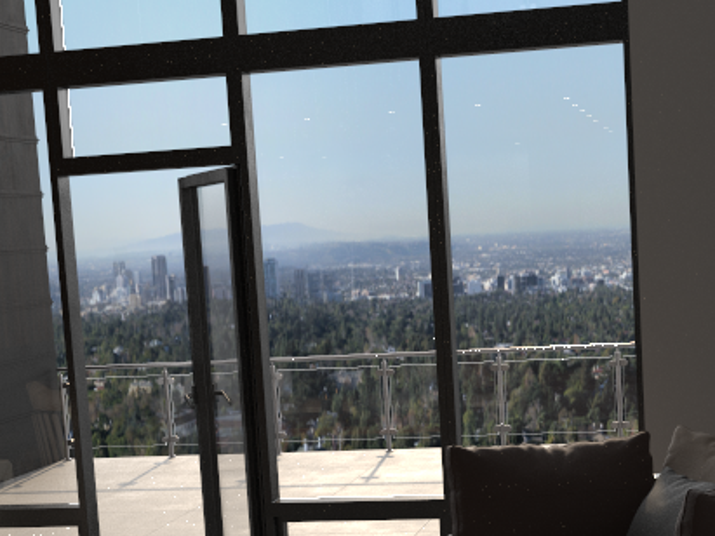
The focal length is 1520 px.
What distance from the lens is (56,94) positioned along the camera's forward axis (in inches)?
273

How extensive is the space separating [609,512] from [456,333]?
1649 mm

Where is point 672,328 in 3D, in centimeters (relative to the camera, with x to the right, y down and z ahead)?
(128, 25, 618)

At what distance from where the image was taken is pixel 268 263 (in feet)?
22.5

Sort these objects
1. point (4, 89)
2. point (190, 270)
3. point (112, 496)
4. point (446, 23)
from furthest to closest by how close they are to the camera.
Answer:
point (112, 496)
point (190, 270)
point (4, 89)
point (446, 23)

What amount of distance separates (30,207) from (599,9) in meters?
2.71

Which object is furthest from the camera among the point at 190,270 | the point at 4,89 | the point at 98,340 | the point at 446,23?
the point at 98,340

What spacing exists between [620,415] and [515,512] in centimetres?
151

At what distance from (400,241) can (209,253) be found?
111 cm

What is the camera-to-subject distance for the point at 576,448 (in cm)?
530

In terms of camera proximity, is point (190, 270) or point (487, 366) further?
point (190, 270)

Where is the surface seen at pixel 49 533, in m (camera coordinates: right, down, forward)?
(-1.45, 1.25, 7.12)

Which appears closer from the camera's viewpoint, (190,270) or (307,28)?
(307,28)

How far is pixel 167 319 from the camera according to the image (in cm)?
2529

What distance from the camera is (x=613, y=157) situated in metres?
6.48

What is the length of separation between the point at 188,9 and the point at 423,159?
4.07ft

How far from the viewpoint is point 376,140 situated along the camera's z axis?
6.72 m

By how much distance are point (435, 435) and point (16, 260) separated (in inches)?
83.2

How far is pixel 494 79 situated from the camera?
6.59 metres

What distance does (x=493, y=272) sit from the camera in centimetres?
662

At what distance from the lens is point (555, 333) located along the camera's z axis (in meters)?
6.56

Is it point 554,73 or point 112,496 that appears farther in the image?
point 112,496

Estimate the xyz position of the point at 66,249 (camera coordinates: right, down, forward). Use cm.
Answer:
(-131, -8, 699)
